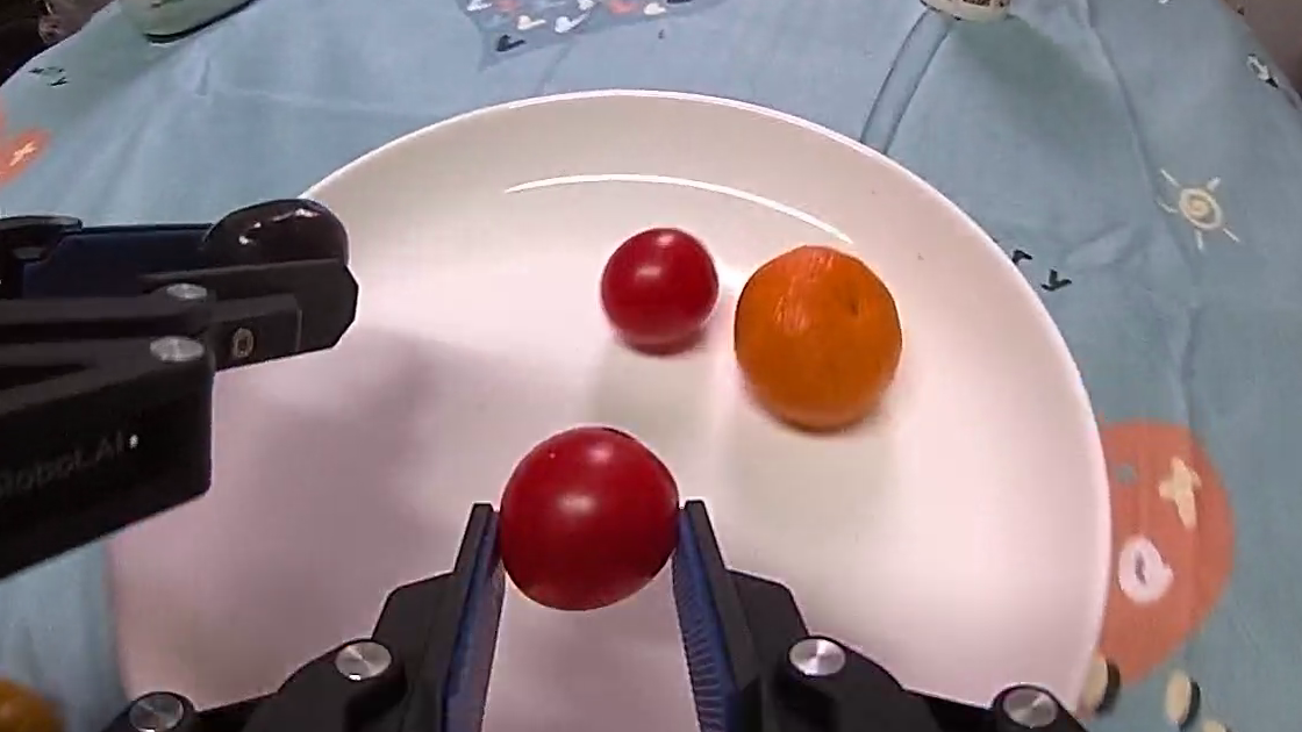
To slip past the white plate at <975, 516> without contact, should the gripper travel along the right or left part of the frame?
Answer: left
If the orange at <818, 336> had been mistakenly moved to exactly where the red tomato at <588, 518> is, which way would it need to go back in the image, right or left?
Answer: right
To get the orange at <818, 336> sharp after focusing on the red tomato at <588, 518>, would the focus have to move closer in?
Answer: no
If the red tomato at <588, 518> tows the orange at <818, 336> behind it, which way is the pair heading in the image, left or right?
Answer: left
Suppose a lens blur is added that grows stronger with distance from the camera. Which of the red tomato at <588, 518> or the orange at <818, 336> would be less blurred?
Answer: the red tomato
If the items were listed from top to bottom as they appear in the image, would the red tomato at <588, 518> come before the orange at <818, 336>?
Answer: no
